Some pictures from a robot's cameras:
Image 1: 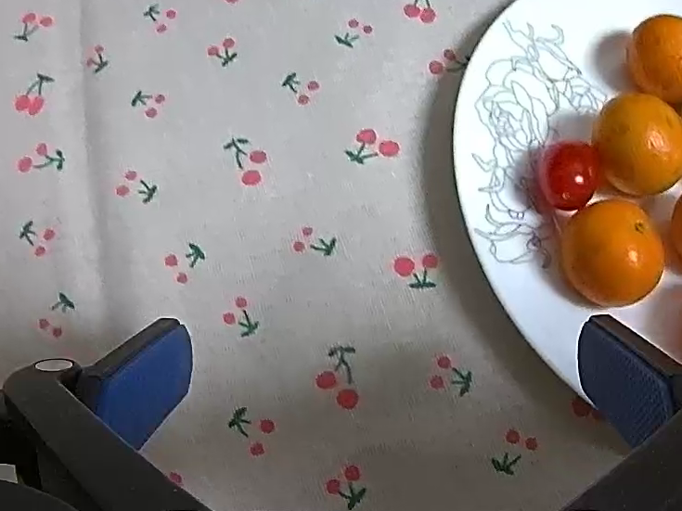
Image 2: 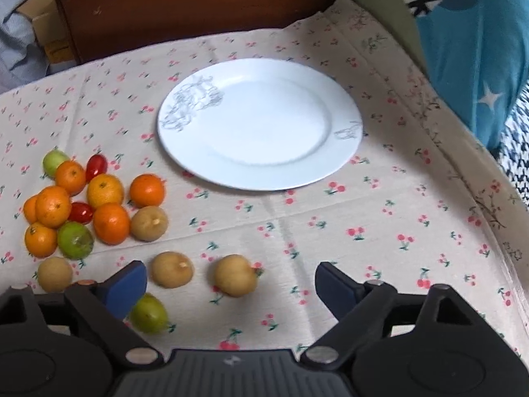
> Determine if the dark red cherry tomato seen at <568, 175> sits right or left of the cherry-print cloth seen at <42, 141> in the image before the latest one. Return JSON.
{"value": "right"}
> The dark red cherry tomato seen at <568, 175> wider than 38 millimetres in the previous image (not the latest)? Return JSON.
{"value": false}
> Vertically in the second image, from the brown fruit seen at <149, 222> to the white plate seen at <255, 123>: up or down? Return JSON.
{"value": "up"}
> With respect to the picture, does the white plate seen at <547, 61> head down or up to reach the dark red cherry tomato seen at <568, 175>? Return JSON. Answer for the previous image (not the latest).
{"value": "down"}
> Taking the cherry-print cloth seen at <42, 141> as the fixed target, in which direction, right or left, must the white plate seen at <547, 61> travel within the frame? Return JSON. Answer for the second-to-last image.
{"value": "left"}
